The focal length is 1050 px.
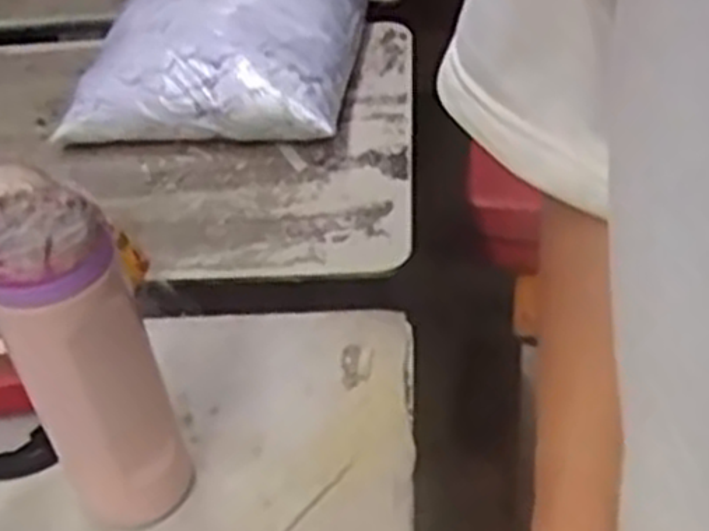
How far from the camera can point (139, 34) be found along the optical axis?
103.2 cm

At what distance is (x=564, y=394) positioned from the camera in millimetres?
457

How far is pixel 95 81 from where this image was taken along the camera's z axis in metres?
1.017

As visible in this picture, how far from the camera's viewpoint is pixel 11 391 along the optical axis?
0.737 meters

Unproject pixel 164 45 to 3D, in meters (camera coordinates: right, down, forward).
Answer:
(-0.183, -0.211, 1.012)

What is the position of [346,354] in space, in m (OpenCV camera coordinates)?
(-0.007, 0.069, 0.801)

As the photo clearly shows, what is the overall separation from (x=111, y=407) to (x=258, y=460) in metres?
0.140

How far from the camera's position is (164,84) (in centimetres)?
99.4

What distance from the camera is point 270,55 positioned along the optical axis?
1005 mm

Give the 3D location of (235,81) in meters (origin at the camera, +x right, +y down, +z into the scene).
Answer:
(-0.110, -0.169, 0.974)

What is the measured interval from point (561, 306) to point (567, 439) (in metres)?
0.060

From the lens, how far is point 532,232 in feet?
4.221

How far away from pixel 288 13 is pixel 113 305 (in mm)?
557

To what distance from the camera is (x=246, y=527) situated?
0.690 metres

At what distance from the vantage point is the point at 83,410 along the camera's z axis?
63.2 cm

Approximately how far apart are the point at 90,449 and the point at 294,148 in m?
0.431
